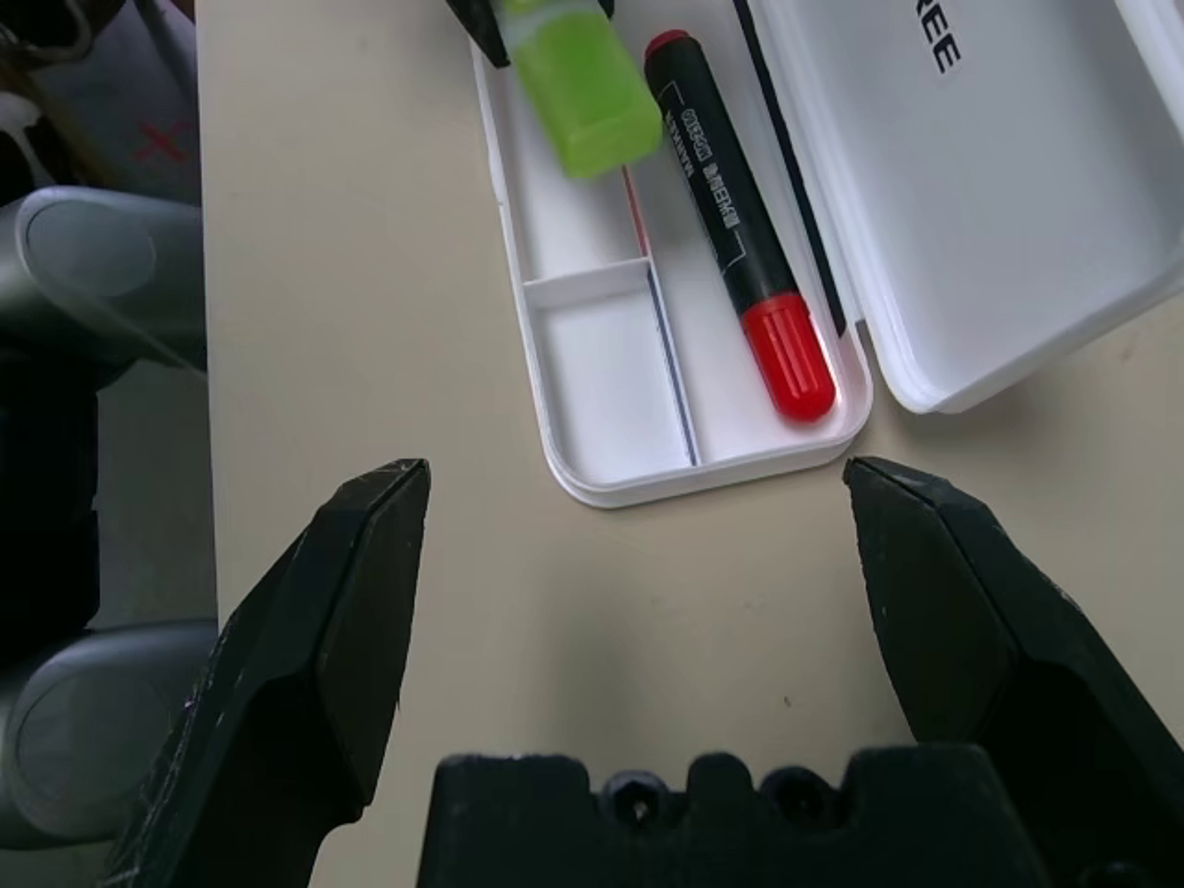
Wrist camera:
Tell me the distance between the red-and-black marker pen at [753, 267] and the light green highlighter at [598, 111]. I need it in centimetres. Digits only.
5.8
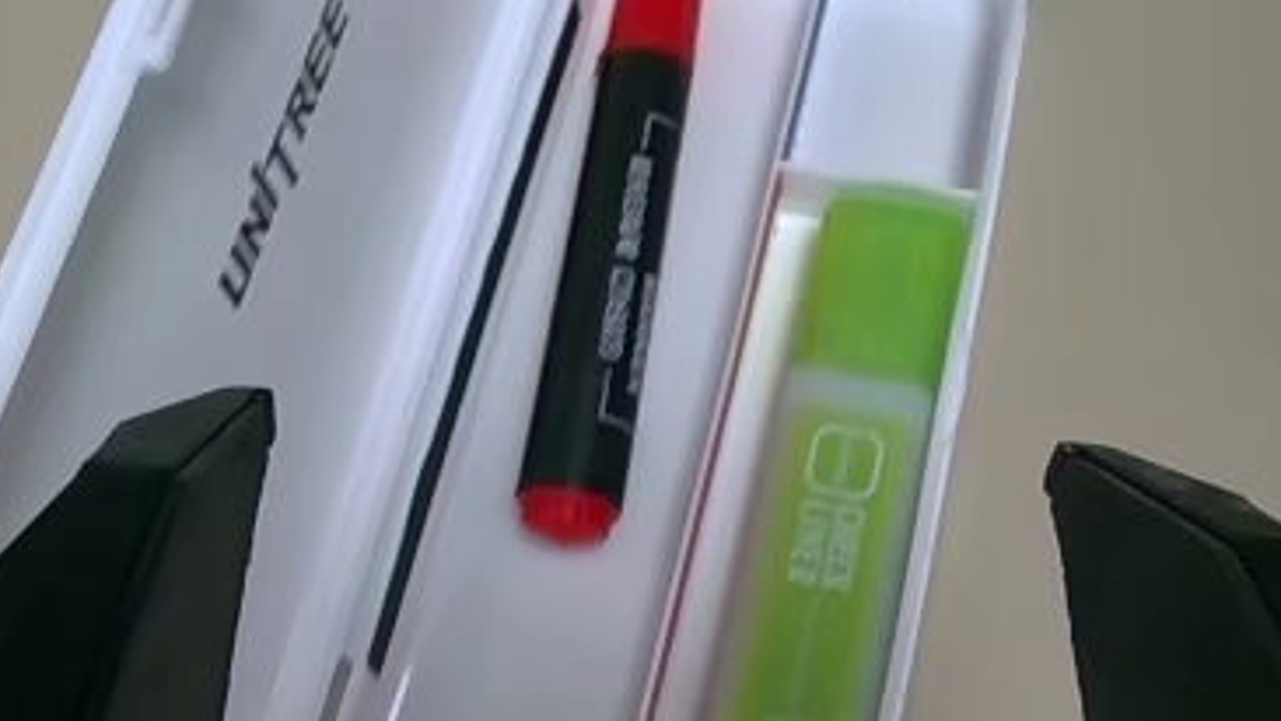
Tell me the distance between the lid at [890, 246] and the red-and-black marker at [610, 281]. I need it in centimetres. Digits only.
4.9
